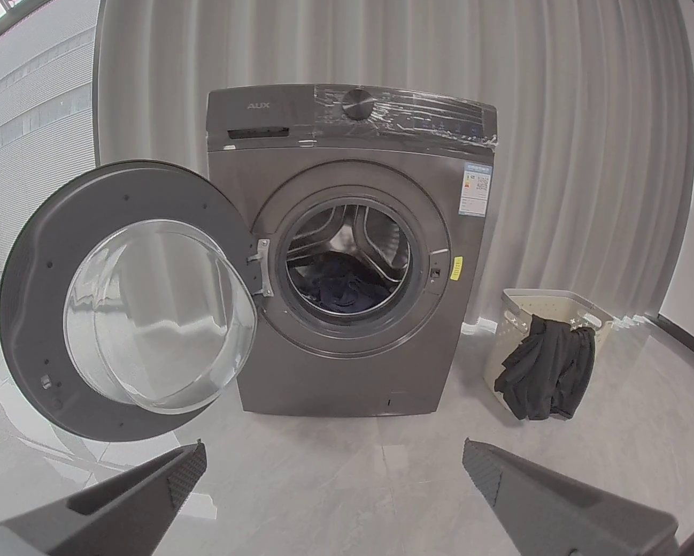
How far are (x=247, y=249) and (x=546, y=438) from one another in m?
1.001

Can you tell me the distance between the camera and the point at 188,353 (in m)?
0.406

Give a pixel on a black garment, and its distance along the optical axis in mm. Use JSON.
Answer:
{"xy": [550, 366], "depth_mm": 634}

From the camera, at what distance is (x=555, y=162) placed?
1077 mm

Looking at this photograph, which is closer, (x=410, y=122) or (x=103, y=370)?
(x=103, y=370)

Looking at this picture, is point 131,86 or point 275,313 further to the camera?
point 131,86

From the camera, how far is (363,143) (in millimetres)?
507

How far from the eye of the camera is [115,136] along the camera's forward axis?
2.750ft

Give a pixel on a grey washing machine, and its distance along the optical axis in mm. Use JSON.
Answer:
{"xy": [352, 323], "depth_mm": 673}

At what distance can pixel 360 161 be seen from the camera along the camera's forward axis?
0.524 m

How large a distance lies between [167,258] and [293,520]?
588mm

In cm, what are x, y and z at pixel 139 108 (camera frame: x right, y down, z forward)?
(-77.9, -67.6, 81.8)

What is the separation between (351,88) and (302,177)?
19.4cm

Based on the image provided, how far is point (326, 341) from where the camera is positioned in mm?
661

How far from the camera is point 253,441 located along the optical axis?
2.155ft

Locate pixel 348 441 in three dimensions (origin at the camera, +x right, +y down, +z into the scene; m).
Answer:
(0.008, 0.450, 0.688)

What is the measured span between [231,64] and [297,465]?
1.313 metres

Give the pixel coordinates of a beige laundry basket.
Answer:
(529,307)

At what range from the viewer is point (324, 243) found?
0.874 m
